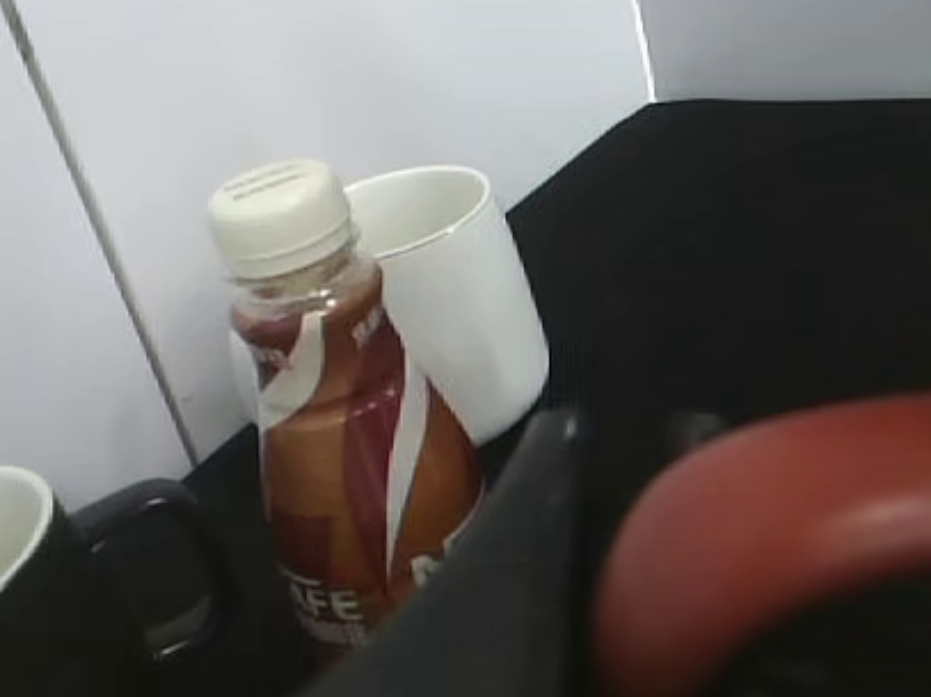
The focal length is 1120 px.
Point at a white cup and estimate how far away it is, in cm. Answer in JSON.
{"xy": [451, 286], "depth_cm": 40.0}
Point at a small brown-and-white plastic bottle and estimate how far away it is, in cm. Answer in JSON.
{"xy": [337, 439], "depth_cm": 26.8}
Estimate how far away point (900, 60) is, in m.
0.648
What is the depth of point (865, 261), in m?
0.481
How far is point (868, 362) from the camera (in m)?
0.414
